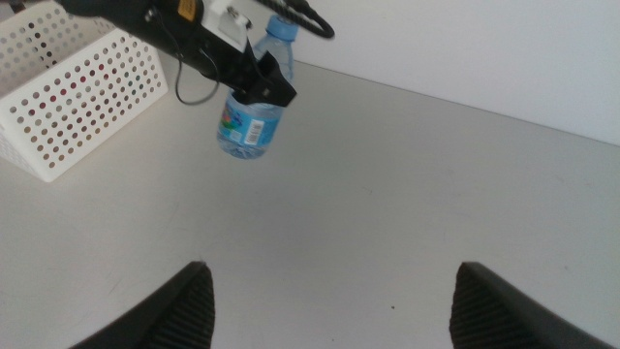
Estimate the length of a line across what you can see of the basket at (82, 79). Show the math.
True span ≈ 22.7 cm
Edge pixels: (12, 18), (106, 139)
Apparent span = √((106 − 12)² + (139 − 18)²) = 153 px
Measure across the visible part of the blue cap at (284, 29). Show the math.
True span ≈ 2.9 cm
Edge pixels: (268, 22), (295, 35)
Apparent span = √((295 − 268)² + (35 − 22)²) = 30 px
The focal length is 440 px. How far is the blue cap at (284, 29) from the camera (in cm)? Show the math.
Distance = focal length × true span / apparent span = 440 × 2.9 / 30 = 42.5 cm
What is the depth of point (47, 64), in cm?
71.6
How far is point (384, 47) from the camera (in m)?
0.663
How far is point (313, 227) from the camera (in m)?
0.525
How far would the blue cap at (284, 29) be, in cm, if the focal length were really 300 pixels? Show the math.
Distance = focal length × true span / apparent span = 300 × 2.9 / 30 = 29.0 cm
